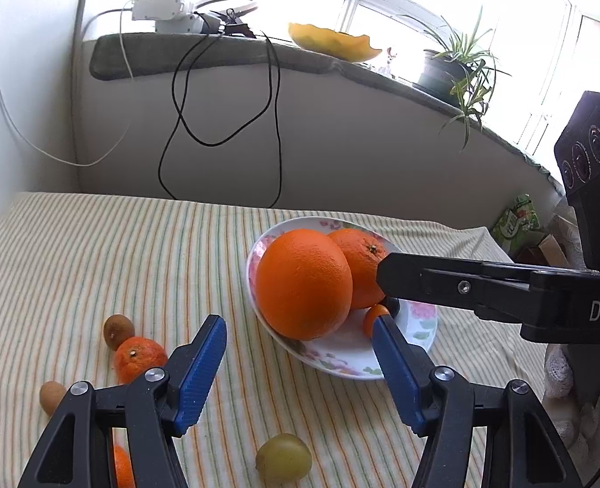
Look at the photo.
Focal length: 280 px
The 3D distance between the mandarin @ <138, 358> and the potted plant @ <462, 69> comes to 64.9 centimeters.
Between the floral plate @ <351, 347> and the mandarin @ <138, 358>, the more distant from the lens is the floral plate.
In camera coordinates, the potted plant @ <462, 69> has a depth of 40.2 centimeters.
The point at <202, 394> has a depth from the camera of 7.9 centimeters.
Of the pair the green grape @ <281, 457> and the brown fruit @ <117, 330>, the one farther out is the brown fruit.
Looking at the yellow bowl @ <332, 42> and the point at <331, 466>, the one further back is the yellow bowl @ <332, 42>.
Measured in 3D, the distance from the point at <306, 410> to the brown fruit @ <117, 330> is 14.4 centimeters.
